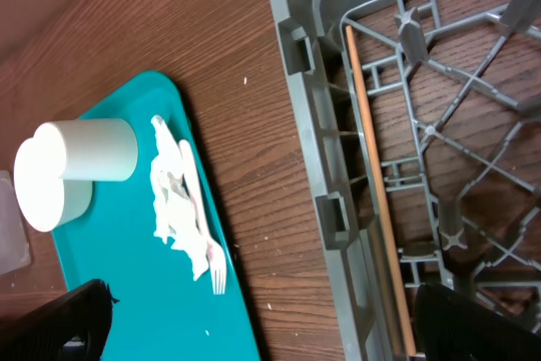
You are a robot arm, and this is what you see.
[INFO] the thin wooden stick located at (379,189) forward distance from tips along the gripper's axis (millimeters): 141
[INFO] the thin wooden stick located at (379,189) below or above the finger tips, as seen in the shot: above
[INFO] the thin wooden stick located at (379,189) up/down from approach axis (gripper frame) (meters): 0.034 down
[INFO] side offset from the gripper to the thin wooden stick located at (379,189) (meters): 0.084 to the right
